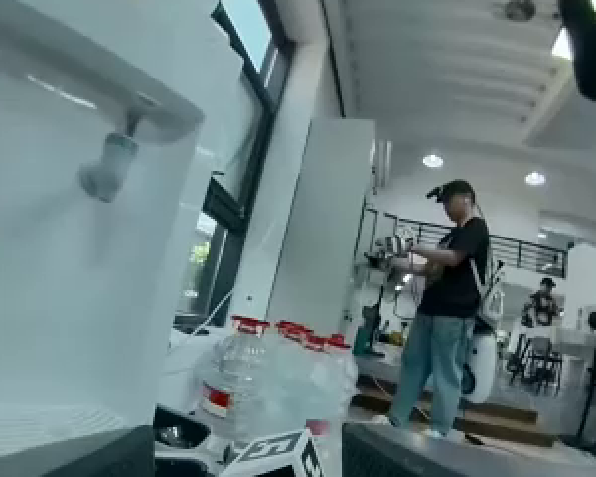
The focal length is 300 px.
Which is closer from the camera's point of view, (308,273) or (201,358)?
(201,358)

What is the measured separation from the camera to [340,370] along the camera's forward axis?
3.259 feet

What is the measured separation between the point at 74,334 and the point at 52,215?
100mm

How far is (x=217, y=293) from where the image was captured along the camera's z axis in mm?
1786

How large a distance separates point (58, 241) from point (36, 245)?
18mm

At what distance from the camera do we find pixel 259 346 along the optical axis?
1041 mm

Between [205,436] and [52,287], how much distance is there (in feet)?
2.197

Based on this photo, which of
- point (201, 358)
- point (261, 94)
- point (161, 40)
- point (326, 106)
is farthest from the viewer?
point (326, 106)

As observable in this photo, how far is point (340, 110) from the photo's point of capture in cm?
313.5

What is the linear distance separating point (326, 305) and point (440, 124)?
8.290 ft

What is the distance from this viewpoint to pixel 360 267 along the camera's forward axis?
78.96 inches

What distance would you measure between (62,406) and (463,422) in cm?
249.1

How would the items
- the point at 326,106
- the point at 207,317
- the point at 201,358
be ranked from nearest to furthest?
the point at 201,358 < the point at 207,317 < the point at 326,106

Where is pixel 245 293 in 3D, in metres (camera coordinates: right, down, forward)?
(-0.309, 0.322, 1.739)

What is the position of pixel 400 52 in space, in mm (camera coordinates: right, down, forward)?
(923, -1640, 2497)

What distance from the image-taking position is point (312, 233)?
5.902 feet

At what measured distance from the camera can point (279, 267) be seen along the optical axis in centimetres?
177.0

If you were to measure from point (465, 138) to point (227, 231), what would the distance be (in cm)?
264.3

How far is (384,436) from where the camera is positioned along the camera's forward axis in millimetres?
75

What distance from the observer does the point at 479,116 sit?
2.943 meters

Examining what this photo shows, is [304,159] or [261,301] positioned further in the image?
[304,159]

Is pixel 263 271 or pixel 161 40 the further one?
pixel 263 271

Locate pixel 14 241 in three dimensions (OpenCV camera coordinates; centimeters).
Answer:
(-20.5, -0.6, 16.3)
